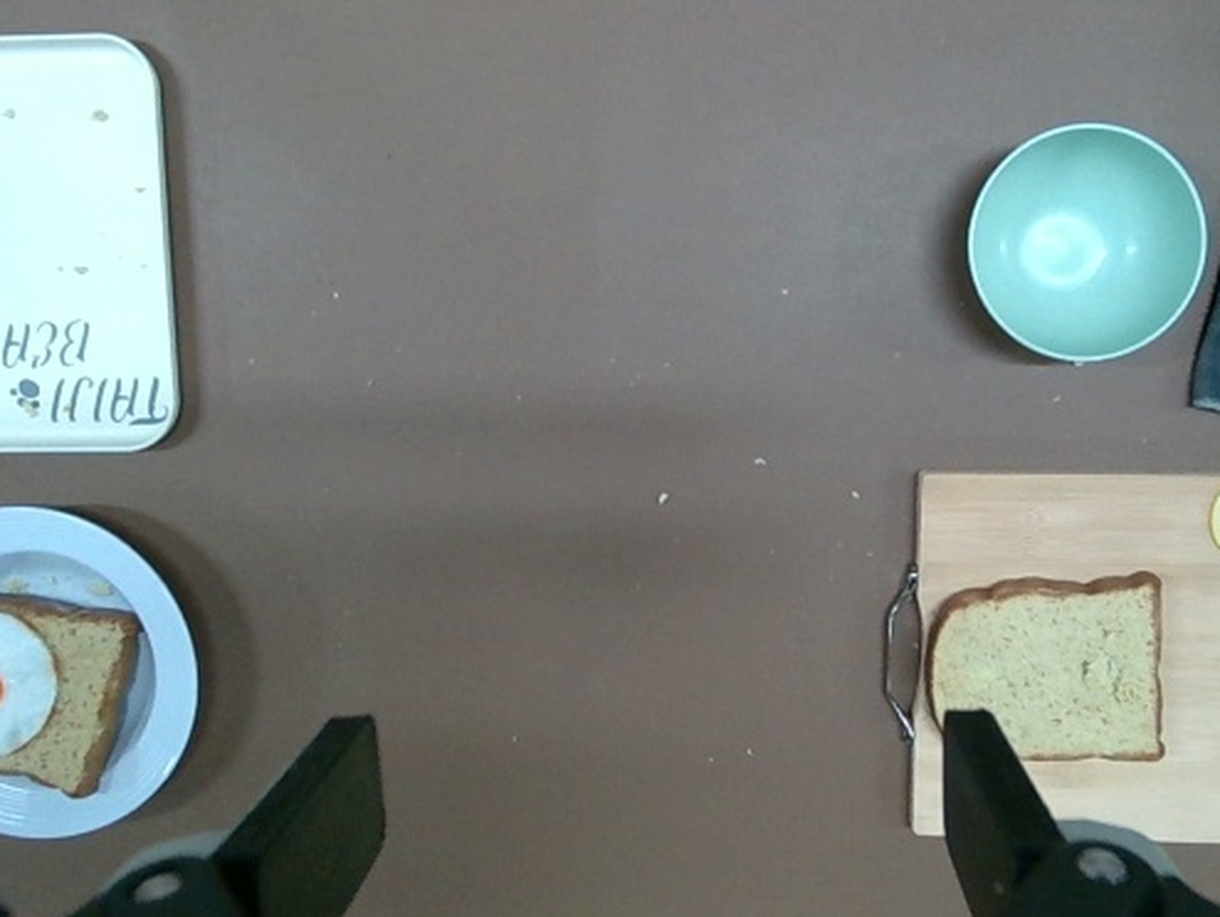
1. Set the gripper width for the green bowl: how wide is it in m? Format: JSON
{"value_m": 0.131}
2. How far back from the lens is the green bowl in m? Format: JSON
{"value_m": 0.577}
